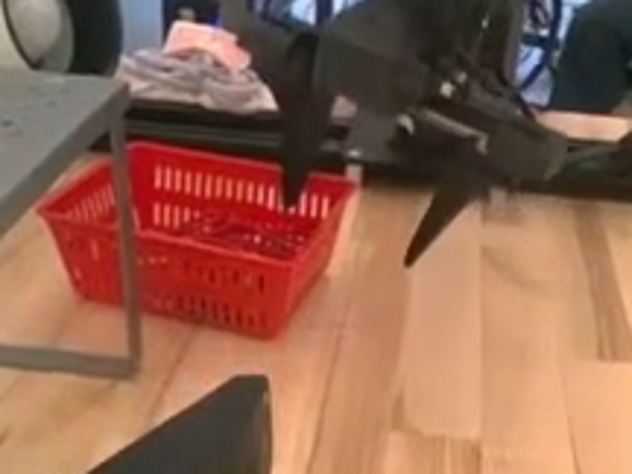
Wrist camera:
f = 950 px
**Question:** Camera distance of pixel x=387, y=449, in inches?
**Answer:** 17.4 in

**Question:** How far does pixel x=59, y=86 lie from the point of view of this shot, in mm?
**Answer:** 417 mm

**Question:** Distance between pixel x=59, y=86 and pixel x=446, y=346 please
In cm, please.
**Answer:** 24.4 cm

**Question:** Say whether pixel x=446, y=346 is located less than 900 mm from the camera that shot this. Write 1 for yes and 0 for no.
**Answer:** 1

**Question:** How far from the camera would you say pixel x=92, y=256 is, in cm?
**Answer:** 53.0 cm

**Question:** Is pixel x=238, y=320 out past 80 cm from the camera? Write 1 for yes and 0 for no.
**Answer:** 0

